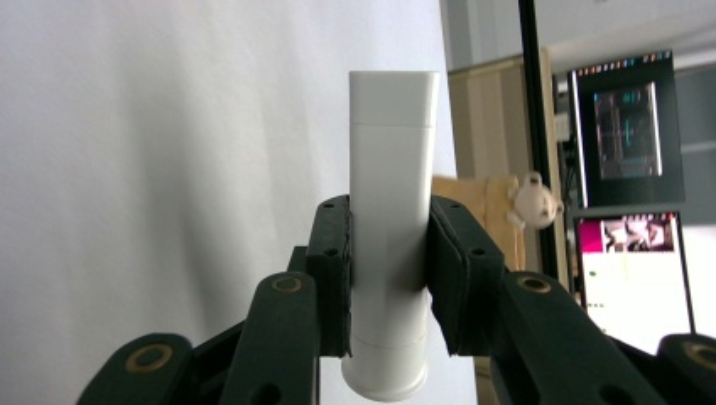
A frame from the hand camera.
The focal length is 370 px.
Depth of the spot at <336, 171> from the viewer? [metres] 0.197 m
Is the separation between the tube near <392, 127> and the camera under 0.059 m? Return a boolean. false
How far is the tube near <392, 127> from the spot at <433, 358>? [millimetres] 281 mm
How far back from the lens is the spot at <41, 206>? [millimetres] 82 mm
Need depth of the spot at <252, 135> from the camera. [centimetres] 14.3 cm
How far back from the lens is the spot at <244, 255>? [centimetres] 13.3 cm
